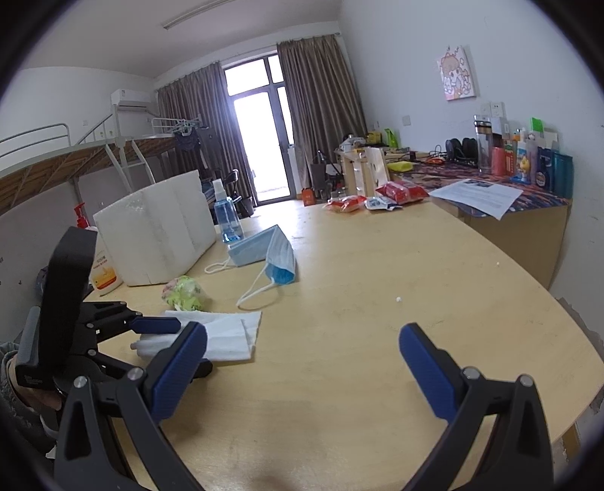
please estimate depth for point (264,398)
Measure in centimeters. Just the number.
14.4
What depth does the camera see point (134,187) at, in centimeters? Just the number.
270.6
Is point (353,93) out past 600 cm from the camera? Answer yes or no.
No.
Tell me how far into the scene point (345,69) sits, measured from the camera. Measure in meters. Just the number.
2.824
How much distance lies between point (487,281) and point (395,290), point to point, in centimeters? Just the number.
11.5
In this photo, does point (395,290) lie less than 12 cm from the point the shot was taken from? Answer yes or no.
No.
